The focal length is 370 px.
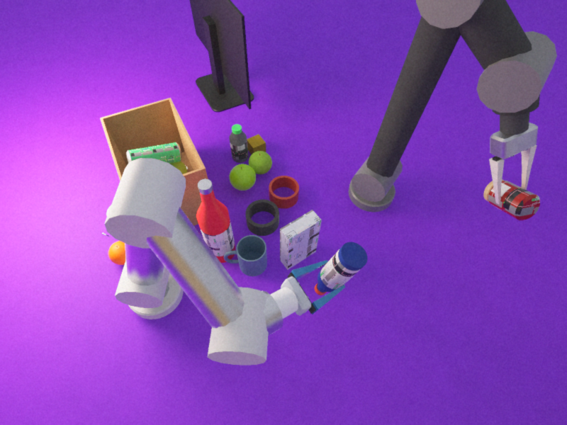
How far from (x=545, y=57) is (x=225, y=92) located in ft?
3.401

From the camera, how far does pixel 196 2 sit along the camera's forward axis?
1.295 m

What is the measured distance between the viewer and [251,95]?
1.403m

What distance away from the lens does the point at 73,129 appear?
4.281 ft

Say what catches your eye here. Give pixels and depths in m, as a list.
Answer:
- box (299,239): 0.908 m
- bottle (238,144): 1.158 m

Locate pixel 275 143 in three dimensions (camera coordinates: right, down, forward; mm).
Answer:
(-28, -239, 1279)

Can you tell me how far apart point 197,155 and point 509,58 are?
69.9 cm

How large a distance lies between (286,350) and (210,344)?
0.299 metres

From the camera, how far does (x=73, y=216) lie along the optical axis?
3.612ft

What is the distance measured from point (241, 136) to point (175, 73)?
1.854 feet

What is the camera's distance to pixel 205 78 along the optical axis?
146.1 cm

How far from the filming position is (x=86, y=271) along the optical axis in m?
1.002

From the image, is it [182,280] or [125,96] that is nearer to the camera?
[182,280]

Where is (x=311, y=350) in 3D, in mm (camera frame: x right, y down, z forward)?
(68, 334, 893)

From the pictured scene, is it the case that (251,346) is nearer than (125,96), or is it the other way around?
(251,346)

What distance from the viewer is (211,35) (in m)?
1.213

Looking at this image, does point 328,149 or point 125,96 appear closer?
point 328,149

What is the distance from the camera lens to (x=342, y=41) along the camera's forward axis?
163.3cm
